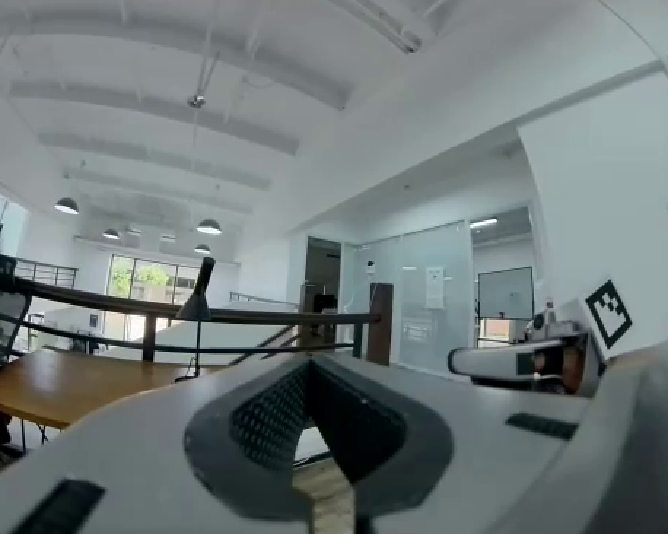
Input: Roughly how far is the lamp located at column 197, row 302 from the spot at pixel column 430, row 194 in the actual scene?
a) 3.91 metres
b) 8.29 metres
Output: a
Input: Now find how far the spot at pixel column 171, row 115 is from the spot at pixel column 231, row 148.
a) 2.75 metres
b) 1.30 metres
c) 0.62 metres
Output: b
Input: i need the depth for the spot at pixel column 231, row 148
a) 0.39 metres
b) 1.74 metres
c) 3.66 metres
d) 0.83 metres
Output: c
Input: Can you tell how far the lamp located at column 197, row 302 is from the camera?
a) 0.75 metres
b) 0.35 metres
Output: a
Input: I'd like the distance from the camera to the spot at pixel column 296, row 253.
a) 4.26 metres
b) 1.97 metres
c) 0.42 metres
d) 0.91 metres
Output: a
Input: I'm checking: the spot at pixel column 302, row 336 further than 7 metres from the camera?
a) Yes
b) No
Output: b
